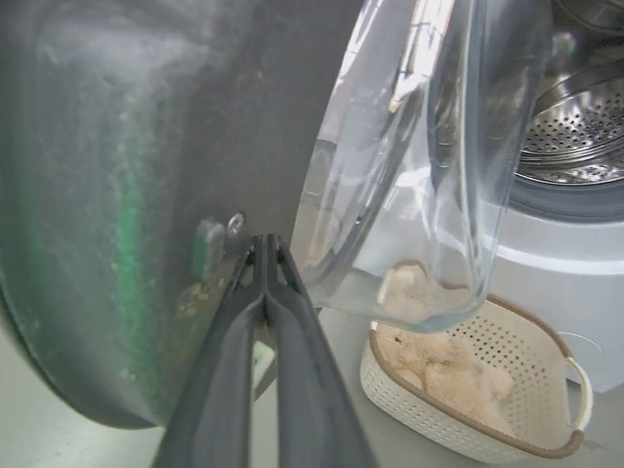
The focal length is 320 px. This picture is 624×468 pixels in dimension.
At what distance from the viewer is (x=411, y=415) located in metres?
0.509

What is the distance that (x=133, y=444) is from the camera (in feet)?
1.533

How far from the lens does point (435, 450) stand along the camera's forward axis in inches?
20.85

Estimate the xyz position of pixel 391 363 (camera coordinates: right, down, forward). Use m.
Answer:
(0.126, 0.207, 0.530)

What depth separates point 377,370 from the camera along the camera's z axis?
50.3cm

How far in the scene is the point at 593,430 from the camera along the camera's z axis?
58.6cm

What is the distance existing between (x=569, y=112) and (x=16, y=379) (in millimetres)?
962

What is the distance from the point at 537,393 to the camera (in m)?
0.553

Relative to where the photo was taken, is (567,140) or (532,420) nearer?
(567,140)

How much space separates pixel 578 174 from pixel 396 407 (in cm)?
43.3

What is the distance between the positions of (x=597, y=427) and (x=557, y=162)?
0.485 meters

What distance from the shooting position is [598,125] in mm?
430

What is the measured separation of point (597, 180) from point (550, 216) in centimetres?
7.2

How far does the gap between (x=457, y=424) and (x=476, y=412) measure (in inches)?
2.24

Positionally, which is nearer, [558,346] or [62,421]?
[62,421]

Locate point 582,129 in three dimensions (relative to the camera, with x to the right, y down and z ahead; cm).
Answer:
(35.4, -13.8, 44.0)

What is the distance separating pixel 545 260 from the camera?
522 mm

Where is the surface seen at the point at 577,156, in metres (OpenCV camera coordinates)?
(0.359, -0.106, 0.457)

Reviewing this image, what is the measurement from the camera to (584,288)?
51.4cm
